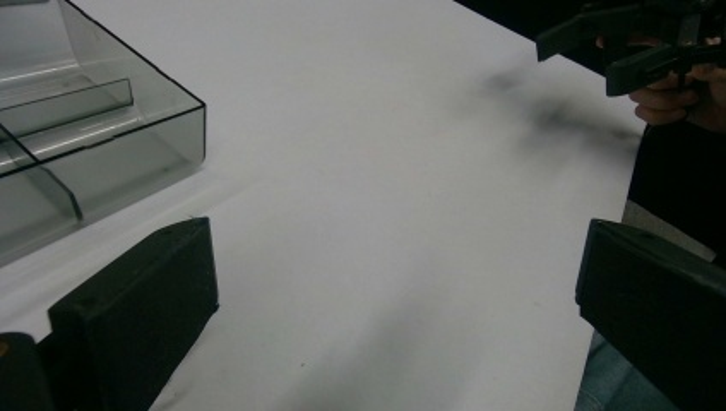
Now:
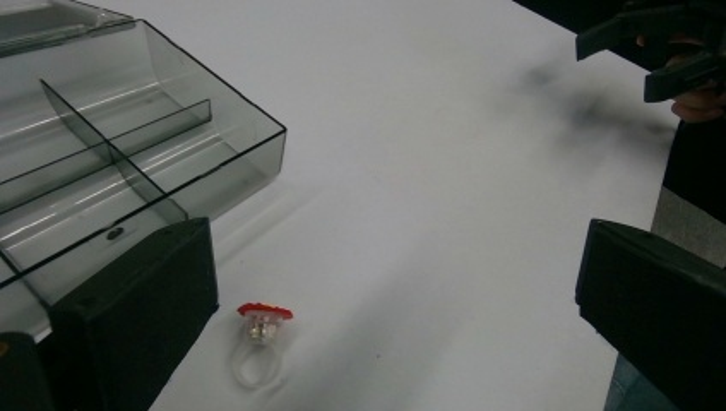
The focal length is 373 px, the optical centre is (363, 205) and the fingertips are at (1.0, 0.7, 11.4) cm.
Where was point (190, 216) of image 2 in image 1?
[83, 198]
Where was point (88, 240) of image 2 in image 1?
out of view
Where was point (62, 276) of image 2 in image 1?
out of view
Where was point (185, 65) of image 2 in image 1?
[102, 41]
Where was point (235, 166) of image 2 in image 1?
[143, 144]
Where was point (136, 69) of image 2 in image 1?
[55, 52]
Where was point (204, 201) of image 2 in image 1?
[115, 186]
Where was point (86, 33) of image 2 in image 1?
out of view
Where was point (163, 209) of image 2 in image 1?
[41, 181]
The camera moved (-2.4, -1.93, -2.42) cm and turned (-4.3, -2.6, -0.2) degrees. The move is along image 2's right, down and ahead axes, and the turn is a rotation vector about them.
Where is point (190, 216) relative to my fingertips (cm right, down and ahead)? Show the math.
Match in image 1: (83, 198)
Lens distortion: small
Corrected for the turn = (83, 198) rotated by (4.3, 2.6, 0.2) degrees = (108, 170)
Shift in x = 108 − 190 = -82 px
Pixels from centre = 108 − 363 = -255 px
Depth = (focal length × move right − pixels from centre × move ahead) / shift = (373 × (-2.4) − (-255) × (-2.42)) / (-82) = (-895.2 − 617.1) / (-82) = -1512.3 / (-82) = 18.4 cm
Right of the camera = (x − centre x) × depth / focal length = (190 − 363) × 18.4 / 373 = -8.5 cm
Down from the camera = (y − centre y) × depth / focal length = (216 − 205) × 18.4 / 373 = 0.5 cm
From the fingertips = (right, down, depth) − fingertips = (-8.5, 0.5, 18.4) − (1.0, 0.7, 11.4) = (-9.5, -0.2, 7.0) cm
Is that point where the fingertips would close? no
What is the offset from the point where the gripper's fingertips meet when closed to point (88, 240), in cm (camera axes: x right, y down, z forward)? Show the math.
Match in image 1: out of view, so can't triangulate
Depth ≈ 13.1 cm
Right of the camera = (x − centre x) × depth / focal length = (88 − 363) × 13.1 / 373 = -9.7 cm
Down from the camera = (y − centre y) × depth / focal length = (240 − 205) × 13.1 / 373 = 1.2 cm
From the fingertips = (right, down, depth) − fingertips = (-9.7, 1.2, 13.1) − (1.0, 0.7, 11.4) = (-10.7, 0.5, 1.7) cm
Is that point where the fingertips would close? no
